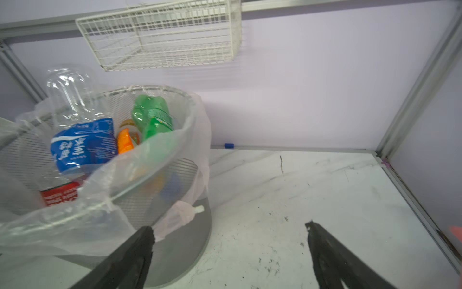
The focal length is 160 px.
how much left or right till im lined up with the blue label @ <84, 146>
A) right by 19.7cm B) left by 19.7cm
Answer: B
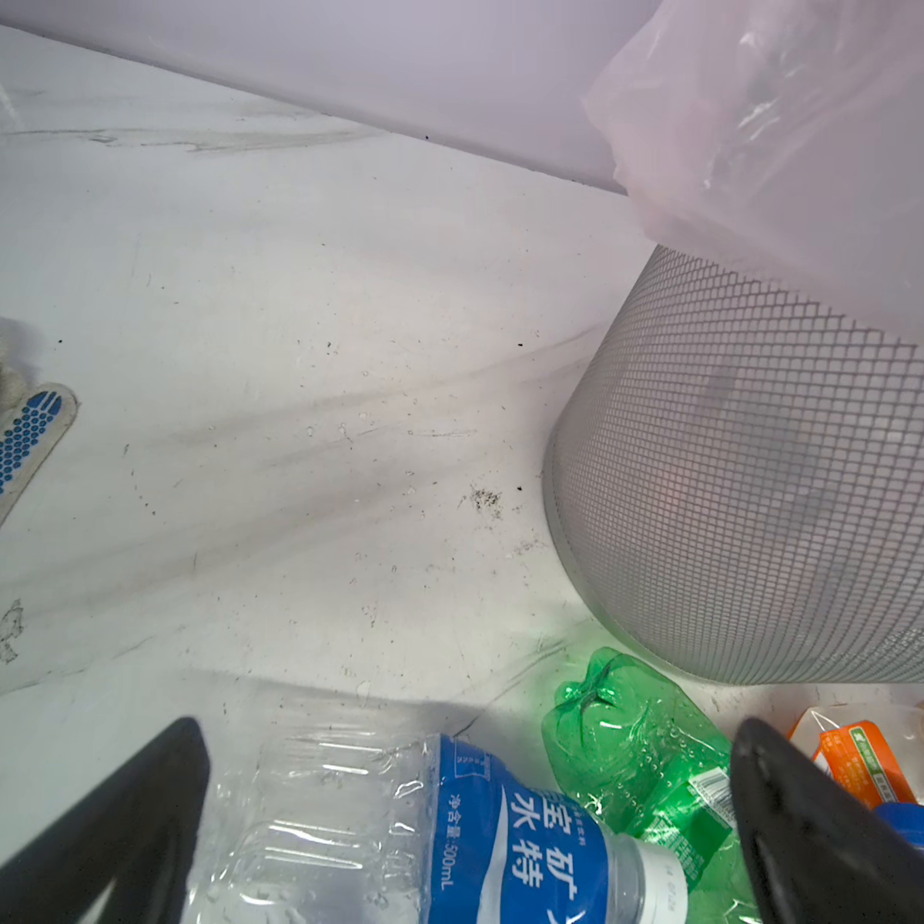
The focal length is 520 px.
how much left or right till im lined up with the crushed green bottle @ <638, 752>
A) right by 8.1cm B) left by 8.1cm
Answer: A
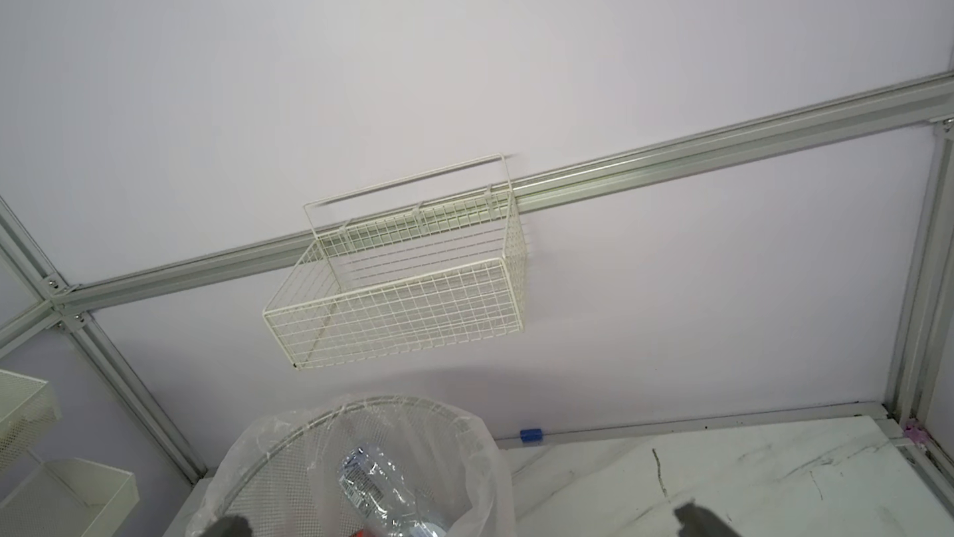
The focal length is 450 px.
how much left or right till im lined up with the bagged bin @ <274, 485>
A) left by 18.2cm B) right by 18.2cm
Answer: A
